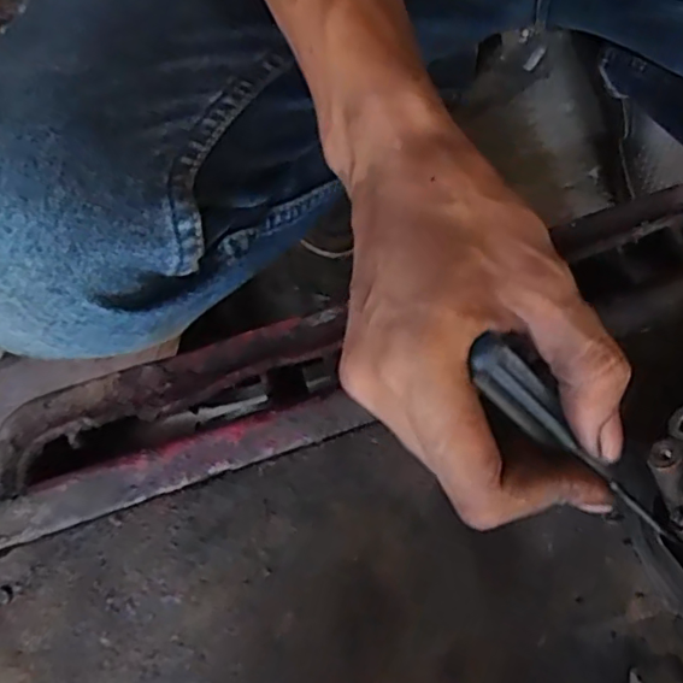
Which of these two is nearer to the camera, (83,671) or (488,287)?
(488,287)

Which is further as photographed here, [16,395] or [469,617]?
[16,395]

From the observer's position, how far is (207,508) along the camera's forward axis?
0.316m

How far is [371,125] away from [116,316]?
12.0 centimetres

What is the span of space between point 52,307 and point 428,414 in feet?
0.473

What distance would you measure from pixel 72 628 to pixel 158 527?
5.4cm

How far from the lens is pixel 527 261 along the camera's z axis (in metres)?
0.211

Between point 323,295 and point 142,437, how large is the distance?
0.300 m

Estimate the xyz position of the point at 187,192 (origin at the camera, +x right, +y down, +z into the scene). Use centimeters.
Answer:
(-5.7, -5.7, 26.3)

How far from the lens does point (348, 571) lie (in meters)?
0.306

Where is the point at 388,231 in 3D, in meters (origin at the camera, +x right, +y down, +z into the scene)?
(0.017, -0.037, 0.224)

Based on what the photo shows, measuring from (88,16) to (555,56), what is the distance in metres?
0.483

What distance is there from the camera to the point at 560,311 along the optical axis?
20.4 centimetres

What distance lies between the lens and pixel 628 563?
0.293m

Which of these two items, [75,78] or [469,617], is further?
[469,617]

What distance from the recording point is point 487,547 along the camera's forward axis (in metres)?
0.301

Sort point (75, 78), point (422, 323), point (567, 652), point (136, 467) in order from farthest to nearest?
1. point (136, 467)
2. point (567, 652)
3. point (75, 78)
4. point (422, 323)

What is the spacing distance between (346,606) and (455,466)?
0.136 metres

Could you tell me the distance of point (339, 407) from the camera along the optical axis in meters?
0.311

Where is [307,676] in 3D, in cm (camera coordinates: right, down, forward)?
(-1.2, 14.4, 30.4)

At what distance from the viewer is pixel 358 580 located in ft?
1.002

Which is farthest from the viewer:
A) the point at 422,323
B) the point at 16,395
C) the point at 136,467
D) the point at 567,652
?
the point at 16,395

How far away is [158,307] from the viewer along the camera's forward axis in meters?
0.279
